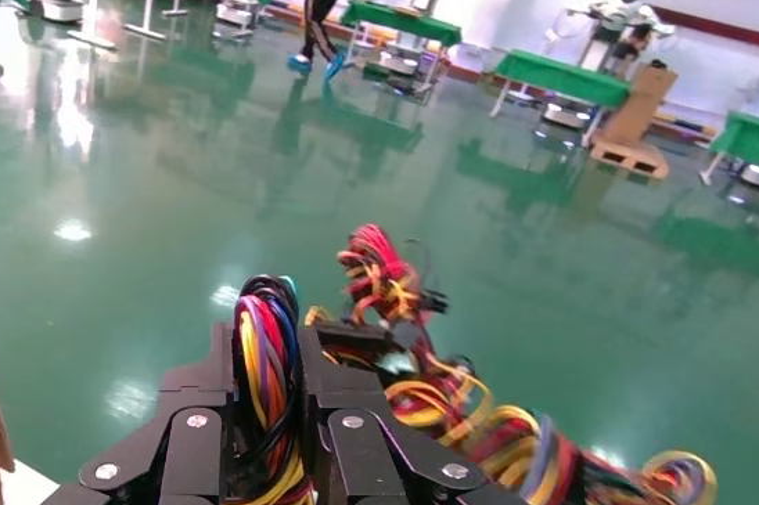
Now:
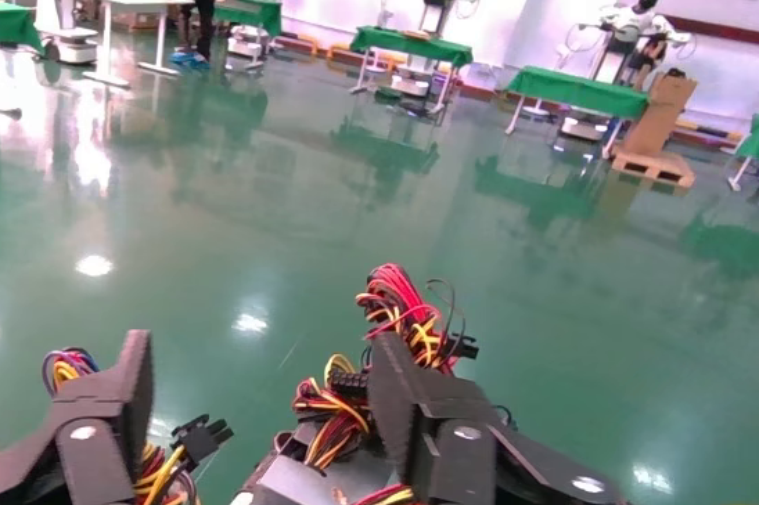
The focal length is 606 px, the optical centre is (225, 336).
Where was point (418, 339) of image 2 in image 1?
[394, 294]
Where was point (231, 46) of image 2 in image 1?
[221, 12]
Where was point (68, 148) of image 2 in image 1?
[51, 109]
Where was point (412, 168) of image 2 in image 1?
[396, 146]
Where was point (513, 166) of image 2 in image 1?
[495, 150]
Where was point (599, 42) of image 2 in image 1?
[586, 29]
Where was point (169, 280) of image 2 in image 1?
[151, 246]
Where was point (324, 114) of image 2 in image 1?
[311, 87]
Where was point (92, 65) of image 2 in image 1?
[77, 24]
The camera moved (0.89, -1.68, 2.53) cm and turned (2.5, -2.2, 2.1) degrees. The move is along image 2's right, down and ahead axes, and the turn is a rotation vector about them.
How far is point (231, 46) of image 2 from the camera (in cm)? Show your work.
Match in image 1: (221, 12)
Lens distortion: small
Corrected for the turn = (221, 12) rotated by (-2.5, 2.2, -2.1) degrees = (233, 45)
Disparity in x = 233 − 231 = 2 px, too small to triangulate
Estimated depth ≈ 683.3 cm
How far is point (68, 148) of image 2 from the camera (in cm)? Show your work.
Match in image 1: (51, 109)
Lens distortion: small
Corrected for the turn = (51, 109) rotated by (-2.5, 2.2, -2.1) degrees = (71, 147)
Disparity in x = 71 − 68 = 3 px, too small to triangulate
Estimated depth ≈ 366.2 cm
